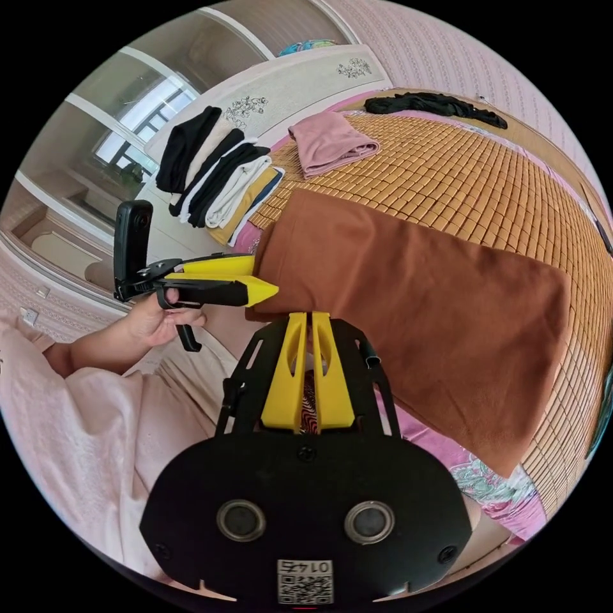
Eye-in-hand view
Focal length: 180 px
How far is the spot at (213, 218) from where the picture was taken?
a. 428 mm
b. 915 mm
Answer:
a
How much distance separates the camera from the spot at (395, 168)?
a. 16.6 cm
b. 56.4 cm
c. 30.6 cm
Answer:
c
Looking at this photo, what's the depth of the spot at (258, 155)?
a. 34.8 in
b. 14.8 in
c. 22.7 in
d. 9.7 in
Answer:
b
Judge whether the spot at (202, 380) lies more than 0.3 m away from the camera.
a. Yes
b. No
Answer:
b
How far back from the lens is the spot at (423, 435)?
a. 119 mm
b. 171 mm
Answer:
b
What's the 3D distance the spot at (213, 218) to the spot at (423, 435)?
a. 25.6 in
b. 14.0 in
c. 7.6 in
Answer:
a
